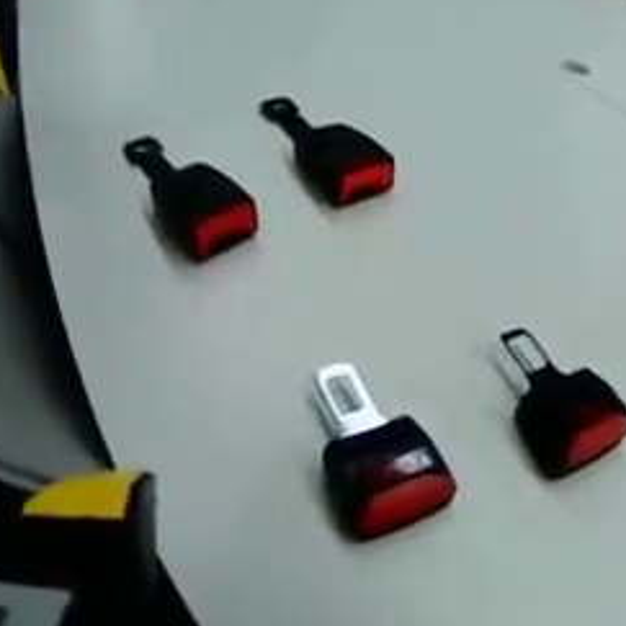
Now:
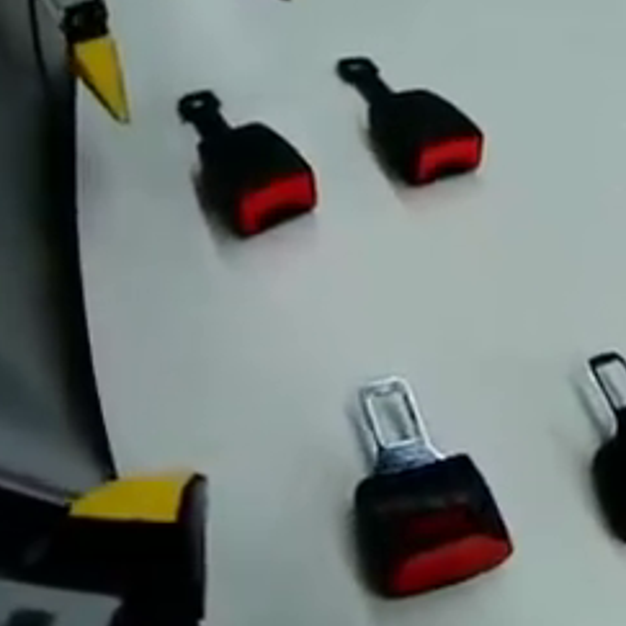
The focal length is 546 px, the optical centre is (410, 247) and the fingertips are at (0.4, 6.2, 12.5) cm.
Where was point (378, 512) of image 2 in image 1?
[343, 469]
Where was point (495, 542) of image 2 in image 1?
[443, 484]
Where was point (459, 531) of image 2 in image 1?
[412, 478]
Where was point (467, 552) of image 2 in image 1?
[421, 495]
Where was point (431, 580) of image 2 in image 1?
[394, 522]
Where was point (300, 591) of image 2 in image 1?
[285, 541]
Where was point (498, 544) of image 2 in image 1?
[446, 486]
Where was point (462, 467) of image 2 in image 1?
[407, 426]
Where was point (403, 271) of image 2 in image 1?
[337, 279]
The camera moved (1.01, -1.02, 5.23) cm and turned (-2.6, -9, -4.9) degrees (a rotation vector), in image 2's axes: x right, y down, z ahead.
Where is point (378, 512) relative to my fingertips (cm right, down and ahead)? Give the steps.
In image 1: (343, 469)
Lens distortion: too large to triangulate
Depth by eye: about 17.7 cm
Right of the camera: about -1.1 cm
Down from the camera: about 9.4 cm
Offset = (right, down, depth) - fingertips = (-1.1, 9.4, 17.7) - (0.4, 6.2, 12.5) = (-1.5, 3.2, 5.2) cm
Between the fingers? no
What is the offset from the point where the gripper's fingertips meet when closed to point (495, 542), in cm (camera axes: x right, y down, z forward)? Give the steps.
In image 1: (443, 484)
Lens distortion: too large to triangulate
Depth by eye: about 17.2 cm
Right of the camera: about 3.0 cm
Down from the camera: about 10.5 cm
Offset = (right, down, depth) - fingertips = (3.0, 10.5, 17.2) - (0.4, 6.2, 12.5) = (2.6, 4.3, 4.7) cm
Between the fingers? no
